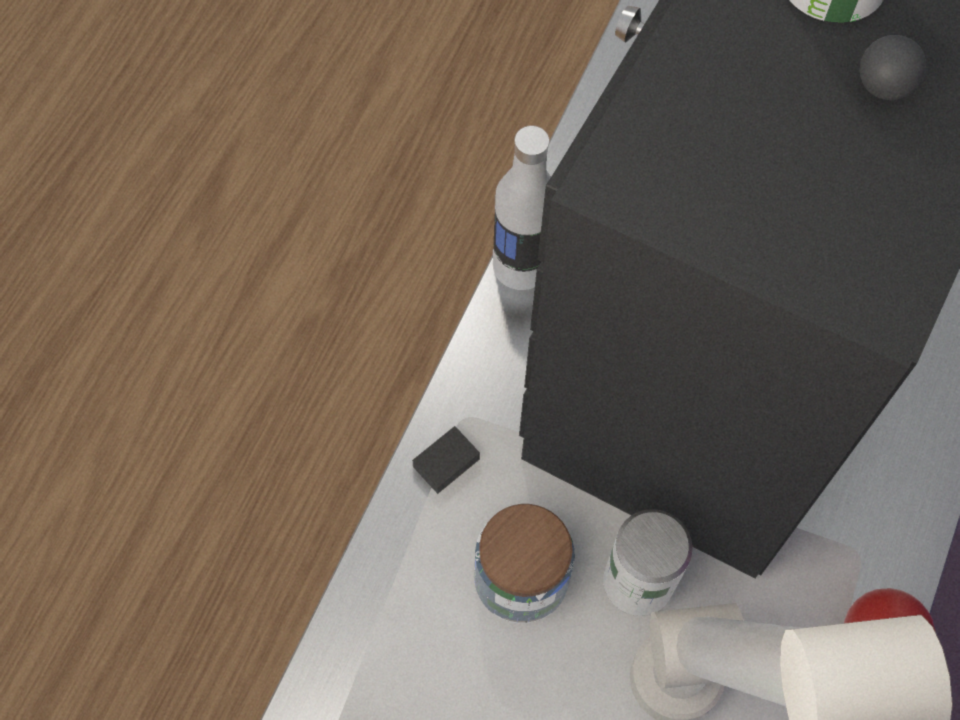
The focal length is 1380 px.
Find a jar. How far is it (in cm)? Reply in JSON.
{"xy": [523, 563], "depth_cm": 119.3}
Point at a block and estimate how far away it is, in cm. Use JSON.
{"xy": [446, 459], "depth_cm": 131.8}
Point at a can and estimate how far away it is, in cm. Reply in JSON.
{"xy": [647, 562], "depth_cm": 117.4}
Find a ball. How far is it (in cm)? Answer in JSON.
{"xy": [893, 67], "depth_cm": 89.9}
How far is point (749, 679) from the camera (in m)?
0.861
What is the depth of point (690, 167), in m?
0.910
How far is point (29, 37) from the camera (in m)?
2.518
